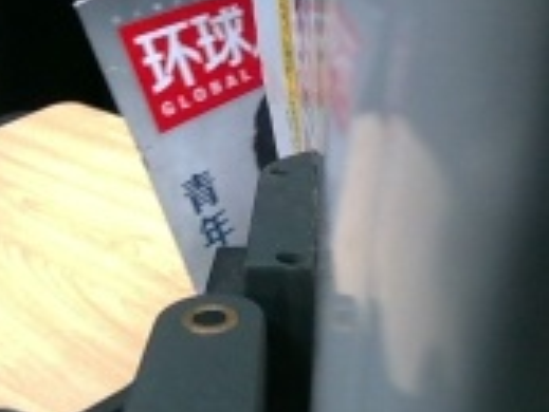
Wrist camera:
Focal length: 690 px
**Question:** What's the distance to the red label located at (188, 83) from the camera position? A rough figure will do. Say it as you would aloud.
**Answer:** three hundred sixteen millimetres

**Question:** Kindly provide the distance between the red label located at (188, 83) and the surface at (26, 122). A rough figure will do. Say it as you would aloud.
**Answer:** five hundred forty-seven millimetres

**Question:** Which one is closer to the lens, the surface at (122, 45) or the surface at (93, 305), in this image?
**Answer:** the surface at (122, 45)

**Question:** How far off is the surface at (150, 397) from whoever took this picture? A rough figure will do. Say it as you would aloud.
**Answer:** seventy-one millimetres

